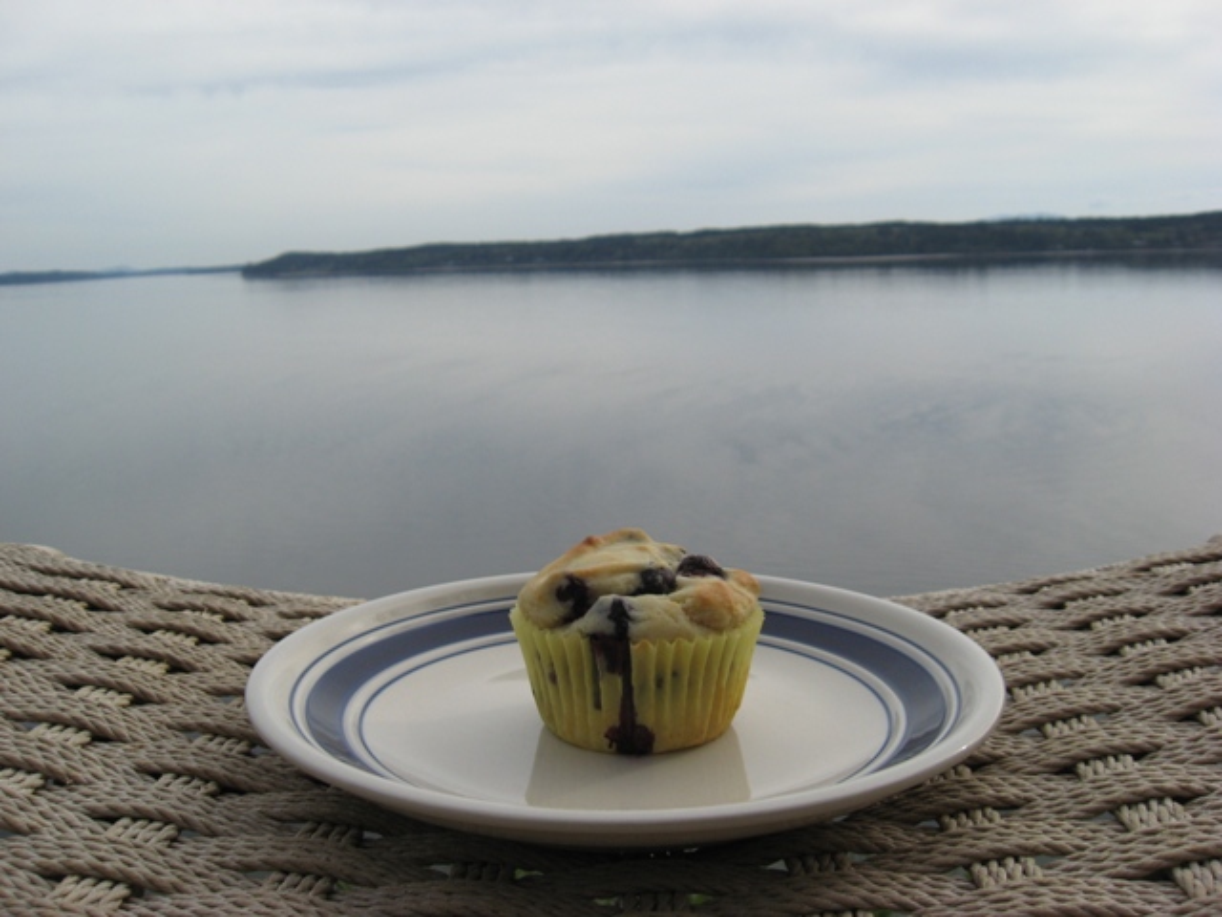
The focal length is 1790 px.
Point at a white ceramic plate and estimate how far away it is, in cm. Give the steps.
Location: (522, 780)
Endpoints: (252, 717), (991, 723)
Span in pixels = sqrt((991 - 252)**2 + (723 - 717)**2) = 739 px
Physical span ~ 19.7 cm
Depth = focal length * physical span / span in pixels = 1790 * 19.7 / 739 = 47.7 cm
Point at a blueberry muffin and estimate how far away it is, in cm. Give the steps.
Location: (636, 644)
Endpoints: (516, 635), (753, 650)
Span in pixels = sqrt((753 - 516)**2 + (650 - 635)**2) = 237 px
Physical span ~ 6.7 cm
Depth = focal length * physical span / span in pixels = 1790 * 6.7 / 237 = 50.6 cm
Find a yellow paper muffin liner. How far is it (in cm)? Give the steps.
Location: (657, 682)
Endpoints: (531, 684), (745, 686)
Span in pixels = sqrt((745 - 531)**2 + (686 - 684)**2) = 214 px
Physical span ~ 5.8 cm
Depth = focal length * physical span / span in pixels = 1790 * 5.8 / 214 = 48.5 cm
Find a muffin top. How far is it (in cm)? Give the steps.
Location: (638, 591)
Endpoints: (524, 587), (758, 595)
Span in pixels = sqrt((758 - 524)**2 + (595 - 587)**2) = 234 px
Physical span ~ 6.7 cm
Depth = focal length * physical span / span in pixels = 1790 * 6.7 / 234 = 51.3 cm
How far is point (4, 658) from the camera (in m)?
0.52
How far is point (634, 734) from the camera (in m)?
0.48
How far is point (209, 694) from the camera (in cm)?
51.1
